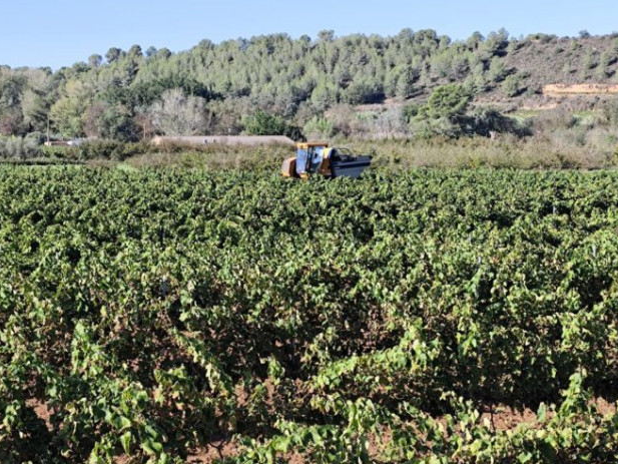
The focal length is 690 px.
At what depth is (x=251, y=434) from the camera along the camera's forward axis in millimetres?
6394

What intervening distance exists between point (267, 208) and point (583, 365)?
10.4 meters

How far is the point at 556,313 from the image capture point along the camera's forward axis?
8.13m

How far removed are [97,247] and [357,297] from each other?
17.7 feet

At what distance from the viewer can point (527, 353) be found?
7.44 metres

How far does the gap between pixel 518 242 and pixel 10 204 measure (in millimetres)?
12198

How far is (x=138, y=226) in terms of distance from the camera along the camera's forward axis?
1427 centimetres

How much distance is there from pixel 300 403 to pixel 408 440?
1.81 meters

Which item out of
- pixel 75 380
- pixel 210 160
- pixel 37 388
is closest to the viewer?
pixel 75 380

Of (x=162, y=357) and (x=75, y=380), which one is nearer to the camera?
(x=75, y=380)

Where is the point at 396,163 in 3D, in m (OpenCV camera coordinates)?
(5.01, -3.91, 39.58)

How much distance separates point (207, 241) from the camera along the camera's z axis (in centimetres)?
1304

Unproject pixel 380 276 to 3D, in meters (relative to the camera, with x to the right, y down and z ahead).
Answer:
(0.99, 0.61, 9.58)

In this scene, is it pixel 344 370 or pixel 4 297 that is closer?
pixel 344 370

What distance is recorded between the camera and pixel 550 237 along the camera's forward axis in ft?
43.6

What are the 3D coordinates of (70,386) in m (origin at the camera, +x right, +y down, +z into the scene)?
(-2.05, 1.33, 5.99)

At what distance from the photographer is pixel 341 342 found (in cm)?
827

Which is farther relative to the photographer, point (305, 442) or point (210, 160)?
point (210, 160)

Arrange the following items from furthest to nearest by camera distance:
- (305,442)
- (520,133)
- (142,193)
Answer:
1. (520,133)
2. (142,193)
3. (305,442)

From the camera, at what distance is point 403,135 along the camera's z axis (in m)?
58.5

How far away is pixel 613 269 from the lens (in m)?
9.83

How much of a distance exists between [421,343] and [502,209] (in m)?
10.5

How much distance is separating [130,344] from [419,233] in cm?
767
